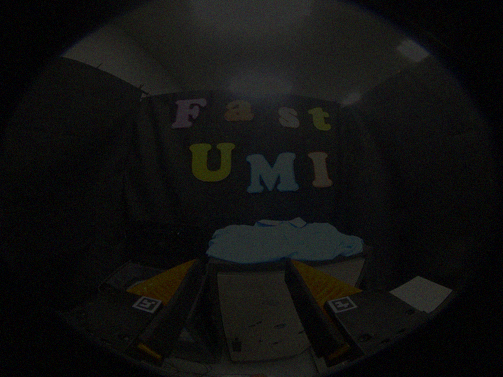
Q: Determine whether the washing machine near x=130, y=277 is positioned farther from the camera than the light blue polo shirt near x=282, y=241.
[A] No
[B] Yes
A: [B]
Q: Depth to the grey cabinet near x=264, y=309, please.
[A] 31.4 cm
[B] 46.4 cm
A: [A]
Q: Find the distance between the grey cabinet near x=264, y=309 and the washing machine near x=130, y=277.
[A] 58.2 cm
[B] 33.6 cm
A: [A]
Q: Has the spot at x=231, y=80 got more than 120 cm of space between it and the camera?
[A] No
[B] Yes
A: [B]
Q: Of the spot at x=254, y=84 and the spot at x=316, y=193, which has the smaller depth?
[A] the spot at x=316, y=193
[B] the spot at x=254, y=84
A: [A]
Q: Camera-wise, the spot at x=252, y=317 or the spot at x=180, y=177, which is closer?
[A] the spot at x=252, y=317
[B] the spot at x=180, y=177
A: [A]
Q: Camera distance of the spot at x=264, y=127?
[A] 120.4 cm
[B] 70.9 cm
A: [A]
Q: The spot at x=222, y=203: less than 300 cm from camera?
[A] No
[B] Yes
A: [B]
